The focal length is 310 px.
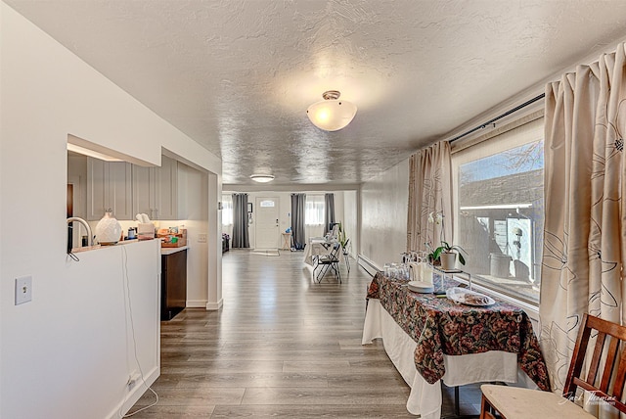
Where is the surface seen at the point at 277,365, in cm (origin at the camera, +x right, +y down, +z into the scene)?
(-33, 142, 281)

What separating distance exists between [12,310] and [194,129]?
211cm

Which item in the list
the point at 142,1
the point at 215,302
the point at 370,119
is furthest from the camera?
the point at 215,302

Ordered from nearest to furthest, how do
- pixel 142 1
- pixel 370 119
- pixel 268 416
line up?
pixel 142 1, pixel 268 416, pixel 370 119

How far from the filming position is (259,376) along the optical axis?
8.63 ft

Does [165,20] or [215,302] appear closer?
[165,20]

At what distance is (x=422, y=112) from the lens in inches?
101

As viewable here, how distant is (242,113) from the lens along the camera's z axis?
2.53 metres

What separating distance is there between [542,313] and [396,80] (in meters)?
1.69

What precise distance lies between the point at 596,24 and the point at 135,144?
270cm

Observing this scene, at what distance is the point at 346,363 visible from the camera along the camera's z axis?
285 centimetres

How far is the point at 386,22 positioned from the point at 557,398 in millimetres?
1976

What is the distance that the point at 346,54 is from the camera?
1603 millimetres

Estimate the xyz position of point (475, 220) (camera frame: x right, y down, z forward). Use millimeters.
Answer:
(1597, 110, 3027)

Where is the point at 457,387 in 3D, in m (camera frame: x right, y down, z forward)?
(0.99, 1.22, 2.12)

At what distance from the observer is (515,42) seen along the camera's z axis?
151cm

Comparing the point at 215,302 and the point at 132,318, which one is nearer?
the point at 132,318

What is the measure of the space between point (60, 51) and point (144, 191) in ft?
9.64

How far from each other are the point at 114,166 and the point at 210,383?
315 cm

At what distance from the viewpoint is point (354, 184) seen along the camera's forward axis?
835 cm

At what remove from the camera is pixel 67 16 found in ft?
4.25

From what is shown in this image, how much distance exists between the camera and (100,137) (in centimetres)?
182

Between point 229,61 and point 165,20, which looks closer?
point 165,20
